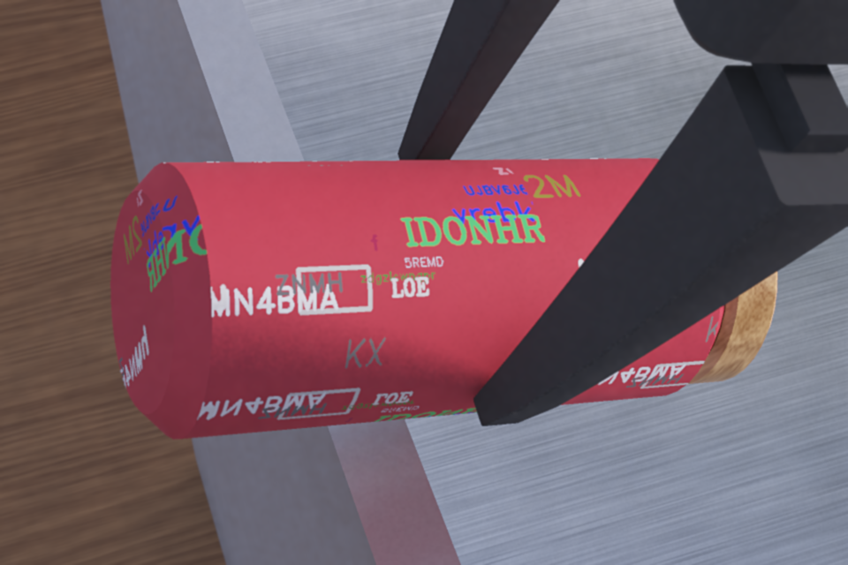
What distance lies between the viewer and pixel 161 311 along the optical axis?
12.99 inches

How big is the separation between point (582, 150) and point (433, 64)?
11.79 inches

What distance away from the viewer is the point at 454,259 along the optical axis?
0.34 metres

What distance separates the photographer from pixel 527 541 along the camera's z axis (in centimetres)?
55.0

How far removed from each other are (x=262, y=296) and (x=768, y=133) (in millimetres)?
114

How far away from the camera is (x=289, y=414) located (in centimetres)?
34.1

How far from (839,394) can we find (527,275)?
0.27m

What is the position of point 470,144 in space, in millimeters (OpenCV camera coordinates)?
(19, -58, 664)

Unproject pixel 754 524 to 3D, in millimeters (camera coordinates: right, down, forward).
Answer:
(116, 85, 555)

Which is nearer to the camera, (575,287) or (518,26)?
(575,287)

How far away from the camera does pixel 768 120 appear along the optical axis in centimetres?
25.9

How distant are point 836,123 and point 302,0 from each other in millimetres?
488

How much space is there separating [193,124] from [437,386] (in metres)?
0.26

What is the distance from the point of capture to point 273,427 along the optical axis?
0.35m

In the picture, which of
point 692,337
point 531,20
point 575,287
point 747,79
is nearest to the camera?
point 747,79

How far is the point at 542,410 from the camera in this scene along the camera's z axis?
347 mm

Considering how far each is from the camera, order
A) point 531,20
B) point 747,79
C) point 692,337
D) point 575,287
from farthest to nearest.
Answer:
point 692,337 > point 531,20 > point 575,287 > point 747,79

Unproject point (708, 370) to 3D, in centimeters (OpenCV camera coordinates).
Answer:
(7.1, 2.2, 39.2)

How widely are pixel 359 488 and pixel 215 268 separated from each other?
107 mm

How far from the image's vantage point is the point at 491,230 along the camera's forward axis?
0.35m

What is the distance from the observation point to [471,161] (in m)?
0.37
